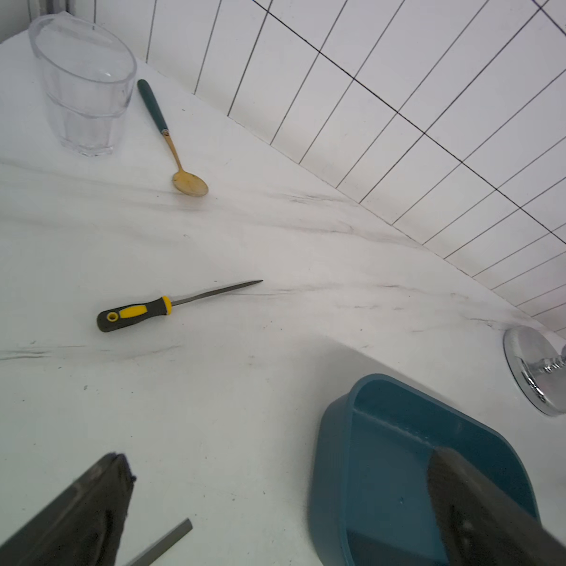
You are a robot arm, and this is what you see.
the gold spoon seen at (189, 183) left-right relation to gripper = left
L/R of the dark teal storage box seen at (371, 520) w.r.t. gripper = right
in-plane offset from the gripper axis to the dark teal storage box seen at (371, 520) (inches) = right by 4.0, down by 9.4
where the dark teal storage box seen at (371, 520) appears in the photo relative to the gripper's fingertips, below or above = below
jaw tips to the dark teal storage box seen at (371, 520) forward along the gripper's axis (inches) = 4.5
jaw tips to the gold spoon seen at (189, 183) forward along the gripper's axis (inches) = 12.8
